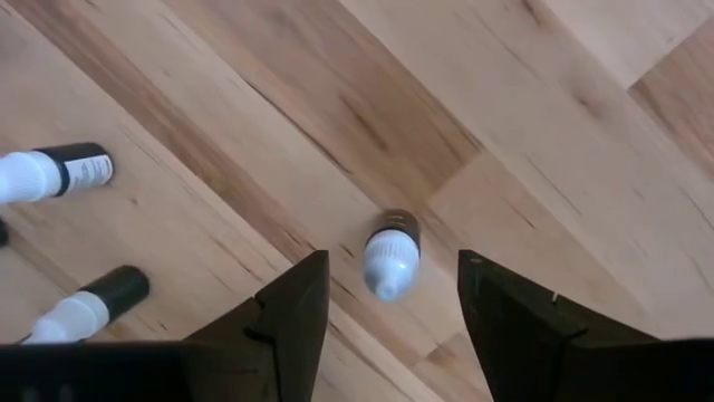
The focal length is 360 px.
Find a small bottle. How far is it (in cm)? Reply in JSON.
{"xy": [46, 172], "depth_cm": 12.5}
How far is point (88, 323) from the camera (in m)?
0.136
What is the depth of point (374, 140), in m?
0.135
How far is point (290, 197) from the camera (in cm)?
14.6
